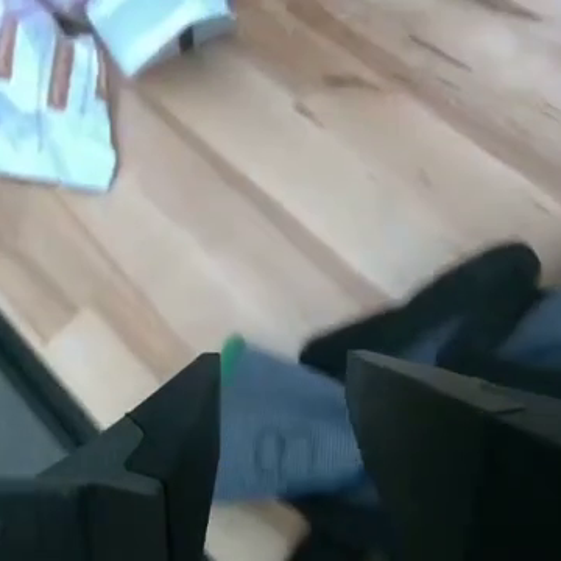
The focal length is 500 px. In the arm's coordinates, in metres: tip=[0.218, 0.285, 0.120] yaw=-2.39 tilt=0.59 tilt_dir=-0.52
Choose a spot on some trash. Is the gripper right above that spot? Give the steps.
Trash: at (44, 64)
Where the gripper would land: (309, 378)
Error right in the image ~ -0.136 m
Error up in the image ~ 0.164 m
Image right, in the arm's axes = (cos(yaw), sin(yaw)) = (cos(-2.39), sin(-2.39)) = (-0.731, -0.683)
Image up, in the arm's axes = (-sin(yaw), cos(yaw)) = (0.683, -0.731)
Move = error right * image right + error up * image up = -0.136 * (-0.731, -0.683) + 0.164 * (0.683, -0.731) = (0.211, -0.027) m
Target = tip + move = (0.218, 0.285) + (0.211, -0.027) = (0.429, 0.258) m
Length of the move = sqrt(0.211**2 + (-0.027)**2) = 0.213 m
Lined up (within 0.02 m)? 0.213 >= 0.02, so no
